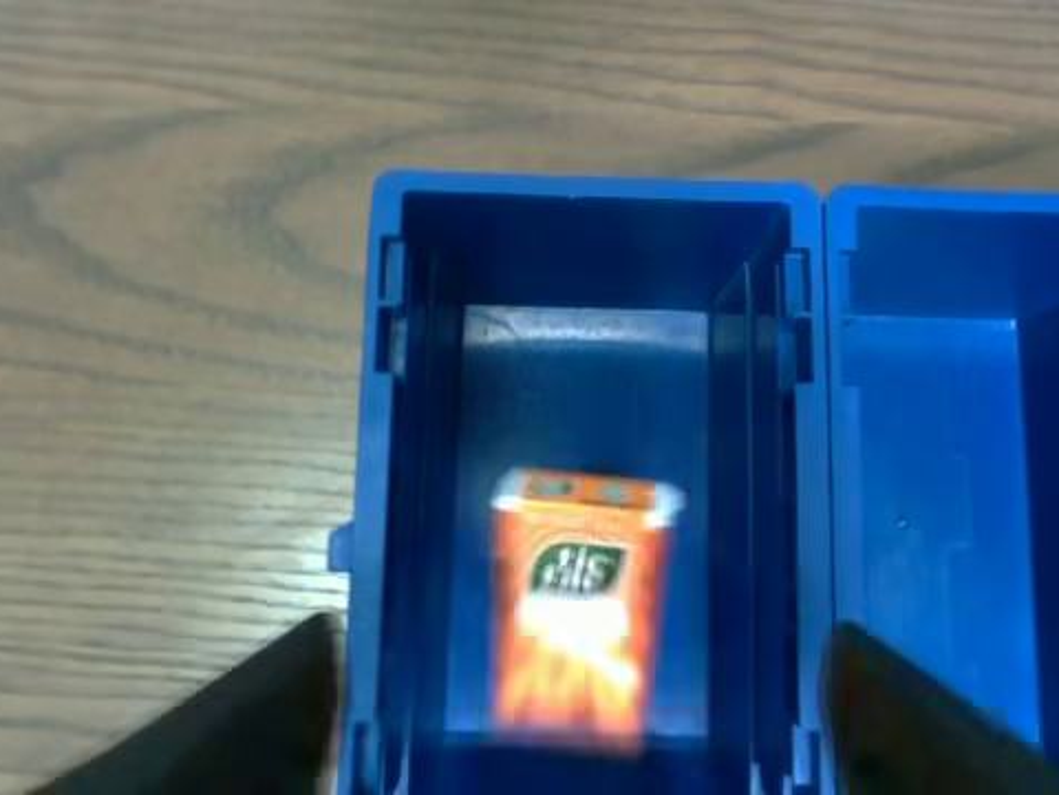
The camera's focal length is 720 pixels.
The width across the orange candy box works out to 4 centimeters.
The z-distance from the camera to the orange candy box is 18 centimeters.
